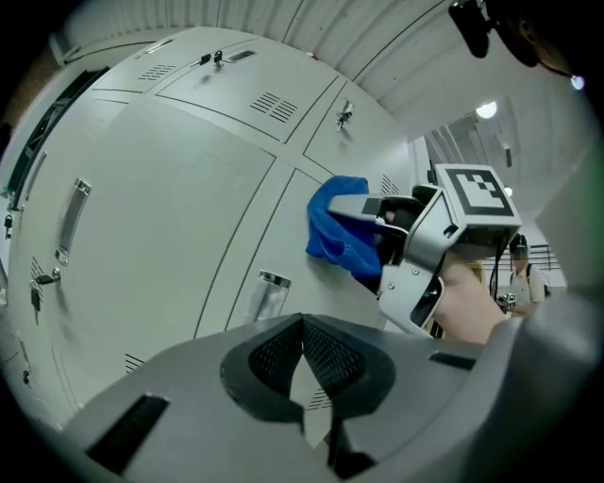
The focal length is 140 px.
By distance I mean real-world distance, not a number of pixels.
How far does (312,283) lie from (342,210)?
0.103m

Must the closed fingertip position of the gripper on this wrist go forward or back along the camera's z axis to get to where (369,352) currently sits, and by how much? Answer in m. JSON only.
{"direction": "back", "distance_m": 0.056}

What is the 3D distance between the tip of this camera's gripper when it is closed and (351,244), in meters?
0.075

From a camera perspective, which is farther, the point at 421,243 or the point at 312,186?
the point at 312,186

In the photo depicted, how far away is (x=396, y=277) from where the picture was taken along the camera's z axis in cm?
10.0

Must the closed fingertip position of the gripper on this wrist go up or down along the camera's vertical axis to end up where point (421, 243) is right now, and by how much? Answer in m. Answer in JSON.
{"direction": "up", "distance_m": 0.053}

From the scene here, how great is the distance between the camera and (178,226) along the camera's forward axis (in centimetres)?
12.7

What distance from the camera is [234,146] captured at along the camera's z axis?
0.157m

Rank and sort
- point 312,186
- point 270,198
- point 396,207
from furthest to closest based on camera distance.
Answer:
point 312,186 → point 270,198 → point 396,207

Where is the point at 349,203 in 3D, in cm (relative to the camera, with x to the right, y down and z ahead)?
(5.2, -4.2, 14.6)

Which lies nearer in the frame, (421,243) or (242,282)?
(421,243)

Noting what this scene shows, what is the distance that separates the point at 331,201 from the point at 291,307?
5.63 inches

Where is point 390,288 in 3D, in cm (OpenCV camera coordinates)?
(7.2, 3.7, 10.2)

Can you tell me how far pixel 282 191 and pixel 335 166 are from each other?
11.1 centimetres

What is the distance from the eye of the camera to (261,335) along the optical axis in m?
0.071

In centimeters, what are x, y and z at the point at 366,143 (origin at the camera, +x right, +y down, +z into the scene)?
(14.9, -22.5, 26.9)

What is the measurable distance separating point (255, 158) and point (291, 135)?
0.078 meters

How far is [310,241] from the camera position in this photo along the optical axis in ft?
0.571

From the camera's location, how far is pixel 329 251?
0.143m

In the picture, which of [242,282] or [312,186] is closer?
[242,282]

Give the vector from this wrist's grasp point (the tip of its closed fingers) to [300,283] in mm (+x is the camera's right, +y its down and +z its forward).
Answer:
(-9, 0, 72)

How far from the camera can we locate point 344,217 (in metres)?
0.148

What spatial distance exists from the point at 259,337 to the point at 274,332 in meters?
0.010

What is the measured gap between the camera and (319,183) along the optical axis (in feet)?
0.672

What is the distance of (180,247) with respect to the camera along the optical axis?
0.415 ft

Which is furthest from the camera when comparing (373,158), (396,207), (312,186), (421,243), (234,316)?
(373,158)

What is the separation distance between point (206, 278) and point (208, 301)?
26 mm
